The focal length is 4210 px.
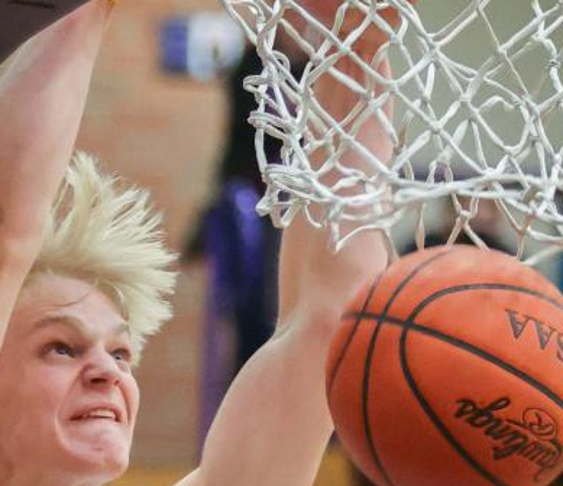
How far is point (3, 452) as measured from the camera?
4996 millimetres

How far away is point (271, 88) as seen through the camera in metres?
5.53

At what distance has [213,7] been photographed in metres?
18.1

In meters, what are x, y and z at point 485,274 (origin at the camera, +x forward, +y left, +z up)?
(5.50, -0.27, -0.04)

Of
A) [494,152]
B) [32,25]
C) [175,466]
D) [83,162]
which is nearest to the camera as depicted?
[32,25]

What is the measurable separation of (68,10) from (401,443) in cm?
158

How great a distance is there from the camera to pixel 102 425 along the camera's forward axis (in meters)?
4.95

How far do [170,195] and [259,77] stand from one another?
12407mm

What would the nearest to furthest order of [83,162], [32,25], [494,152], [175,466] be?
[32,25] < [83,162] < [494,152] < [175,466]

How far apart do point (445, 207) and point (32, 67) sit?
31.2ft

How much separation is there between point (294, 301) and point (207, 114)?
40.4ft

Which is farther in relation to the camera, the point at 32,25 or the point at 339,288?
the point at 339,288

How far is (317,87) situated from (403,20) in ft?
1.24

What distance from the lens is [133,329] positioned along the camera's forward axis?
5211 mm

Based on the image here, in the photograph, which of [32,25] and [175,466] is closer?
[32,25]

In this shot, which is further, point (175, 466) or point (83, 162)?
point (175, 466)

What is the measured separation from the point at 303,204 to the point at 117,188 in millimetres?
540

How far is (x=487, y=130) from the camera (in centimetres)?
575

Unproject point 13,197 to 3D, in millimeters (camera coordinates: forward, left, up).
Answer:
(4462, 283, 48)

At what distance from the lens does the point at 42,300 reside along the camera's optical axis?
5.07 metres

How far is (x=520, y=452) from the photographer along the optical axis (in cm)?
538

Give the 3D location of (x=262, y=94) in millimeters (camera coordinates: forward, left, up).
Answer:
(5355, 24, 188)

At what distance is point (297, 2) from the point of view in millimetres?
5567
